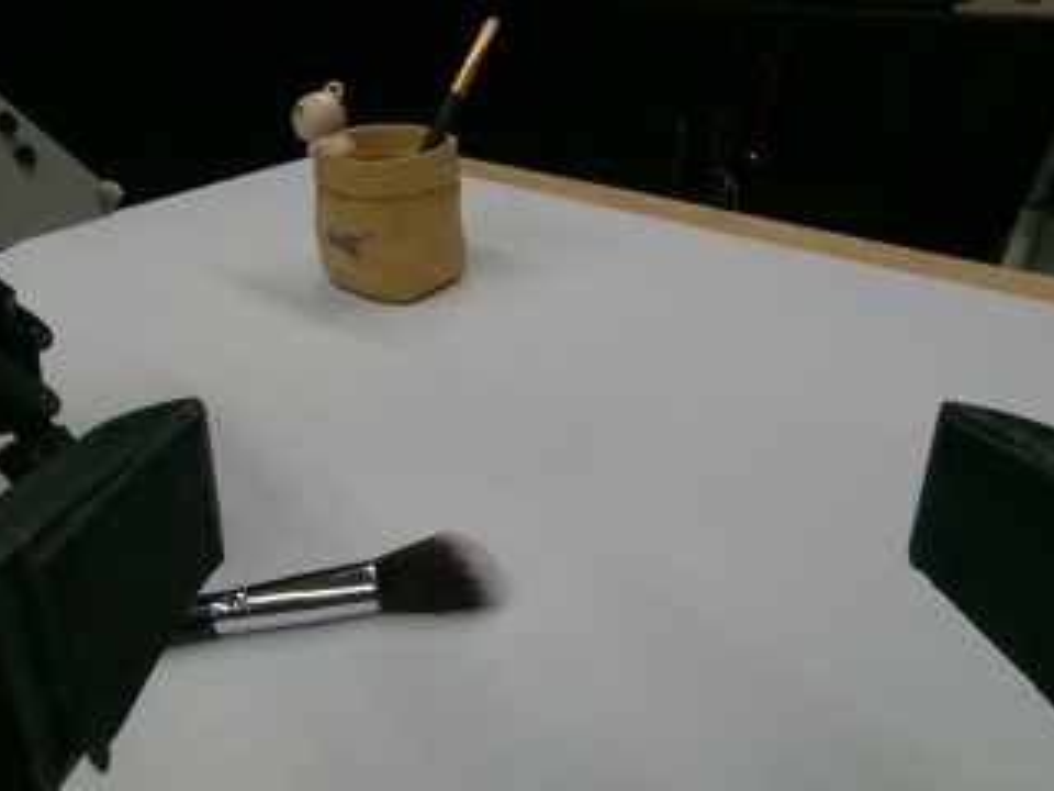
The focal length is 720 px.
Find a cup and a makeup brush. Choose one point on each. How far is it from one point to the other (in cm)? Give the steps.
Cup: at (390, 242), depth ≈ 36.6 cm
Makeup brush: at (439, 575), depth ≈ 20.5 cm
Difference across the image ≈ 13.5 cm
Depth difference = 36.6 - 20.5 = 16.1 cm
Total distance = √(difference across the image² + depth difference²) = √(13.5² + 16.1²) = 21.0 cm
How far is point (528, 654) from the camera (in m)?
0.19
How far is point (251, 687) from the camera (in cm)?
18.9
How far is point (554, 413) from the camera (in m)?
0.29
